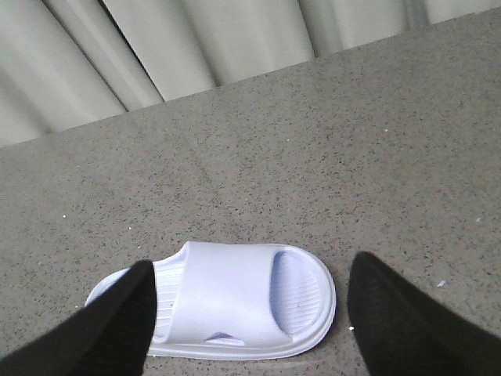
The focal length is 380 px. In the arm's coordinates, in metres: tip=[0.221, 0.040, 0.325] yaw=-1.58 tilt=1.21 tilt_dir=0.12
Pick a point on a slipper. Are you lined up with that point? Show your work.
Slipper: at (256, 301)
Going straight down, the gripper lands: below the image
Offset right in the image ≈ -0.057 m
Offset up in the image ≈ 0.092 m
Image right, in the arm's axes = (cos(yaw), sin(yaw)) = (cos(-1.58), sin(-1.58)) = (-0.009, -1.000)
Image up, in the arm's axes = (-sin(yaw), cos(yaw)) = (1.000, -0.009)
Move = offset right × image right + offset up × image up = -0.057 × (-0.009, -1.000) + 0.092 × (1.000, -0.009) = (0.093, 0.056) m
New position = tip + move = (0.221, 0.040) + (0.093, 0.056) = (0.314, 0.096) m
Length of the move = √(0.093² + 0.056²) = 0.109 m
Lined up (within 0.02 m)? 0.109 ≥ 0.02, so no
